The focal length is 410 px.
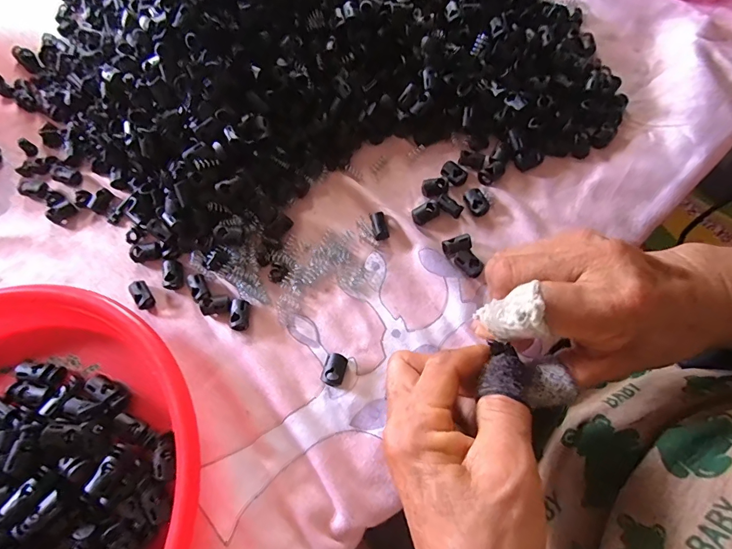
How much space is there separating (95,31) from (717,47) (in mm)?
544

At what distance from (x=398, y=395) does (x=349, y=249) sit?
119 mm

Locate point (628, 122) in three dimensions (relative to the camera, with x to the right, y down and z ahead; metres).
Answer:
(0.217, -0.125, 0.340)

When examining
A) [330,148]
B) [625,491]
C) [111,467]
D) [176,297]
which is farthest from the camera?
[330,148]

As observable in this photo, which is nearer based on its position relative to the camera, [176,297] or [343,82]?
[176,297]

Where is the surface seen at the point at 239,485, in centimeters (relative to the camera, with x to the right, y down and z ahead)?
(-7.5, 12.5, 24.1)

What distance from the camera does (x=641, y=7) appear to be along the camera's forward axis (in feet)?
1.271

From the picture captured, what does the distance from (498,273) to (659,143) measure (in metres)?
0.231

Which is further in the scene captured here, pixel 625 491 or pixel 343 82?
pixel 343 82

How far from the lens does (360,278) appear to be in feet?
0.955

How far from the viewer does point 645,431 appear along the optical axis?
0.212 metres

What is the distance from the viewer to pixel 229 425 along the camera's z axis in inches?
9.99

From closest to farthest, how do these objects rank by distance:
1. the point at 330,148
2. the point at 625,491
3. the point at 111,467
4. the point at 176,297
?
the point at 625,491
the point at 111,467
the point at 176,297
the point at 330,148

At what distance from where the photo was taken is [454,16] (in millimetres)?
334

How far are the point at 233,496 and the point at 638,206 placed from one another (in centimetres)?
34.1

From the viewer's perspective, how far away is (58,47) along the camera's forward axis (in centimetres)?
40.0

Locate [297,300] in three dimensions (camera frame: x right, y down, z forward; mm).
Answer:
(-48, 18, 286)

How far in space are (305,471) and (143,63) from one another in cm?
32.2

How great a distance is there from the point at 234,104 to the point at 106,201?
0.134 metres

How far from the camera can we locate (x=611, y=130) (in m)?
0.328

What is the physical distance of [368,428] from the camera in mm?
252

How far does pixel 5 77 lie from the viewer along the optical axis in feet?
1.295

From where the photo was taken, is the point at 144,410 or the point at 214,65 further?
the point at 214,65
